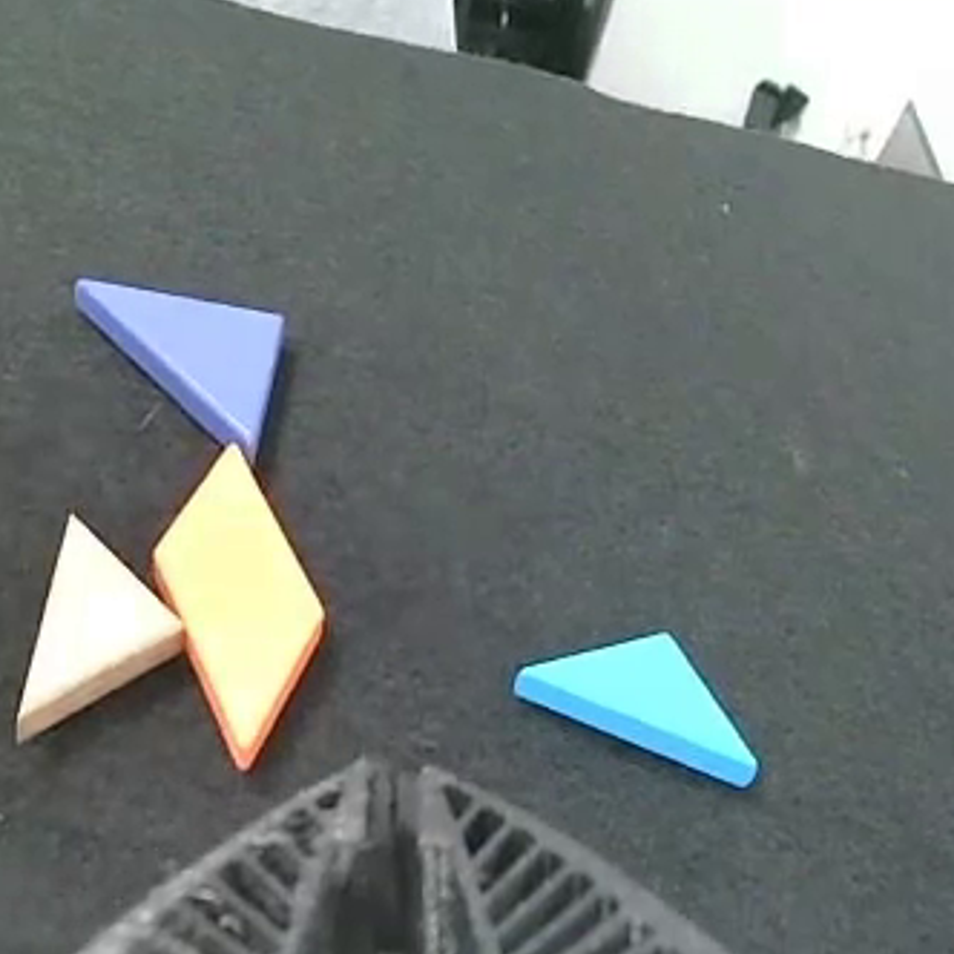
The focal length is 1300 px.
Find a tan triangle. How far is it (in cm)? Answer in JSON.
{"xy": [96, 633], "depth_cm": 23.5}
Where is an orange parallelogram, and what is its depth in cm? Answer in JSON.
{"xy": [242, 604], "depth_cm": 24.8}
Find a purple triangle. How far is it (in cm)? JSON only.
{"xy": [193, 346], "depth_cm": 29.5}
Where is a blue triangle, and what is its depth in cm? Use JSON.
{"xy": [639, 708], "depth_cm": 24.9}
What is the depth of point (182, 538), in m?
0.258
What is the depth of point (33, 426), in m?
0.274
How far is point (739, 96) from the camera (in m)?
1.171
